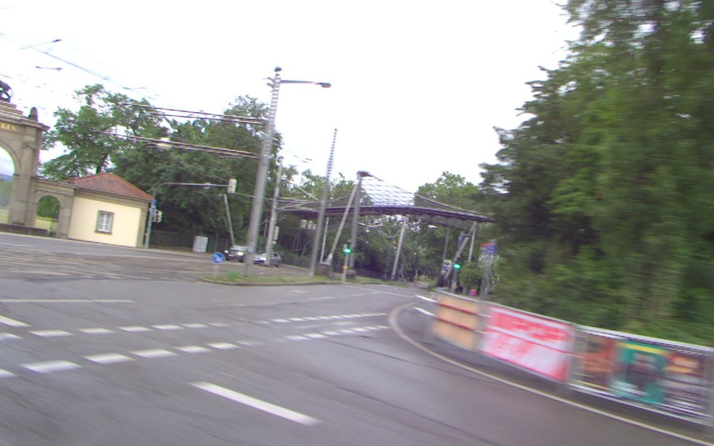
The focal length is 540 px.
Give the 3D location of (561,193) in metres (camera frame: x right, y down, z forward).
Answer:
(6.99, -0.97, 18.18)

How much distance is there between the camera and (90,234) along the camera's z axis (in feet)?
147

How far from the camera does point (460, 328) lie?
10631mm

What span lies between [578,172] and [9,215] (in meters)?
39.3

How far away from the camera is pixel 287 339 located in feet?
32.9

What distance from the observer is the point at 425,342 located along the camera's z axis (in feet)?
39.4

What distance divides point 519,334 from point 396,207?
142 feet

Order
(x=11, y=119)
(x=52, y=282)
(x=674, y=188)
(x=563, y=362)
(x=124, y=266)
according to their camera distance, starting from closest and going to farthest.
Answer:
(x=563, y=362) → (x=674, y=188) → (x=52, y=282) → (x=124, y=266) → (x=11, y=119)

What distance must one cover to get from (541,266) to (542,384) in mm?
13634

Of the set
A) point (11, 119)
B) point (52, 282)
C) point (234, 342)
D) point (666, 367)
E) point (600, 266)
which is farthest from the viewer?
point (11, 119)

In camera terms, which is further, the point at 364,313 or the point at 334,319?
the point at 364,313

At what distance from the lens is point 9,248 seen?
2255 centimetres

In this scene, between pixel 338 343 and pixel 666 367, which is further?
pixel 338 343

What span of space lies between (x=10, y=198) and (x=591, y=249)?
132ft

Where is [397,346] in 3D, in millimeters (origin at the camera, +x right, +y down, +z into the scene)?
(845, 2432, 10825)

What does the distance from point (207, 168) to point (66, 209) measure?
12206 mm

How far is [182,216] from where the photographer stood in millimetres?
51316

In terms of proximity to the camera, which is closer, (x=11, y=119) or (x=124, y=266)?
(x=124, y=266)

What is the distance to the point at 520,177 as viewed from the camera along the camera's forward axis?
19.7 meters

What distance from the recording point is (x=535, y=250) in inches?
814

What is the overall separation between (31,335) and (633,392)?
8.20 meters

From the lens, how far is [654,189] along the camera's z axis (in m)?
12.0

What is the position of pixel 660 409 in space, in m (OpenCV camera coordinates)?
(4.08, 2.41, 6.87)
